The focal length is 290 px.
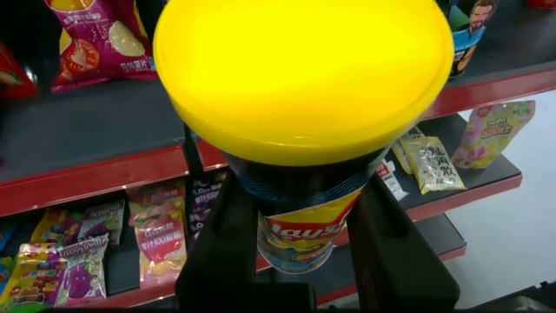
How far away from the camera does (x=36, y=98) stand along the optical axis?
42.5cm

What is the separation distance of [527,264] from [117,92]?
1574 mm

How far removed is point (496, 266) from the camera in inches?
45.75

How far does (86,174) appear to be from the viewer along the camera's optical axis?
336mm

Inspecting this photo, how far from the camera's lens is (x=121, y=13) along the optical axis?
41.7 centimetres

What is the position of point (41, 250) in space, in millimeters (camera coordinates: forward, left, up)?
(680, 575, -214)

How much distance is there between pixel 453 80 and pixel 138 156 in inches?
17.60

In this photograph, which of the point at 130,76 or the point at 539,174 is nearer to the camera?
the point at 130,76

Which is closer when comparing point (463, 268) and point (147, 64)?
point (147, 64)

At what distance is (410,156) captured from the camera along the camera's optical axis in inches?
32.96

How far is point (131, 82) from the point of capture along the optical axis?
0.44 m

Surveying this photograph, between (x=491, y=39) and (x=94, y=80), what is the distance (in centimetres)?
67.8

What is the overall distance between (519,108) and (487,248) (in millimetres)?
734

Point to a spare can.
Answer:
[303,78]

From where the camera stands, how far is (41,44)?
0.48m

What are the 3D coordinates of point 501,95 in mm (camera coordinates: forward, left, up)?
(442, -348, 105)

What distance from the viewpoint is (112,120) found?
38.3 cm
